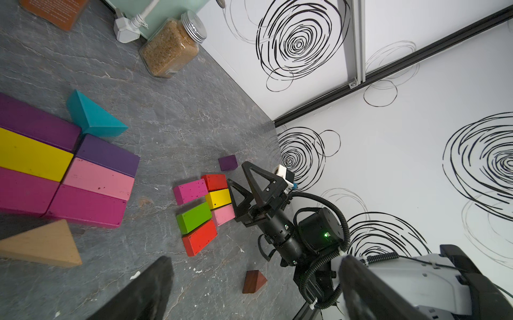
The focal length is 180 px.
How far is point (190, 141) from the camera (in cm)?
35.7
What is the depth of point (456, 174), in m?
0.58
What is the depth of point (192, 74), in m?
0.43
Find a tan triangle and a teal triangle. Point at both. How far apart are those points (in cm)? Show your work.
Tan triangle: at (42, 243), depth ≈ 14.0 cm
Teal triangle: at (94, 118), depth ≈ 19.7 cm
Gap across the image ≈ 10.5 cm
Depth gap = 19.7 - 14.0 = 5.7 cm
Straight-line distance = sqrt(gap across the image^2 + depth gap^2) = sqrt(10.5^2 + 5.7^2) = 11.9 cm
